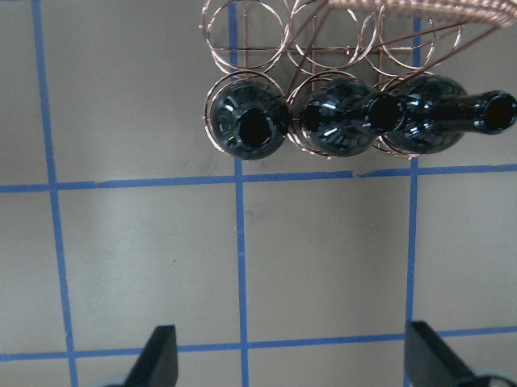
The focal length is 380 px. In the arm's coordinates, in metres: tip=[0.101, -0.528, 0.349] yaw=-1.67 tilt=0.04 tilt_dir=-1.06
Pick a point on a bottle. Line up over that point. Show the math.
Bottle: pixel (442, 112)
Where the gripper would land: (260, 214)
Offset right in the image ≈ 0.143 m
Offset up in the image ≈ 0.107 m
Image right, in the arm's axes = (cos(yaw), sin(yaw)) = (cos(-1.67), sin(-1.67)) = (-0.099, -0.995)
Image up, in the arm's axes = (-sin(yaw), cos(yaw)) = (0.995, -0.099)
Move = offset right × image right + offset up × image up = 0.143 × (-0.099, -0.995) + 0.107 × (0.995, -0.099) = (0.092, -0.153) m
New position = tip + move = (0.101, -0.528) + (0.092, -0.153) = (0.193, -0.681) m
Distance to move = √(0.092² + (-0.153)²) = 0.179 m
Lined up before moving (within 0.02 m)? 0.179 ≥ 0.02, so no
